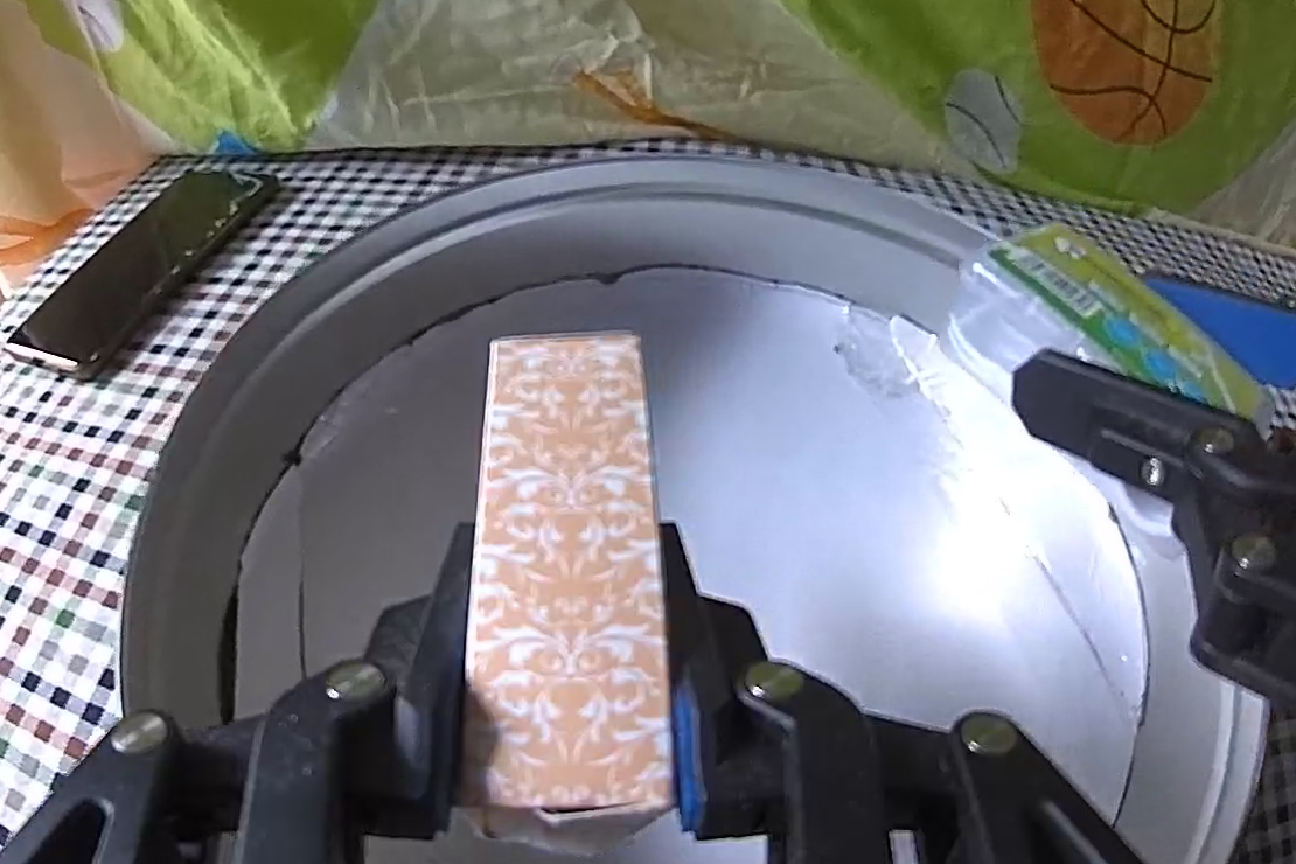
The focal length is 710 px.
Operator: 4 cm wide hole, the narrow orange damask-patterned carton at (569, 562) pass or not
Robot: Yes.
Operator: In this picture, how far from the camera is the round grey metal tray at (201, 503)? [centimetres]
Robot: 15.2
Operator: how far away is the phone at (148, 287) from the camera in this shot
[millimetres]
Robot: 283
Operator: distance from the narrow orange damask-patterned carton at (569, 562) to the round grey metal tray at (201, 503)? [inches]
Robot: 4.2
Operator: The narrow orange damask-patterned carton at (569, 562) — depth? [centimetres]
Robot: 9.1
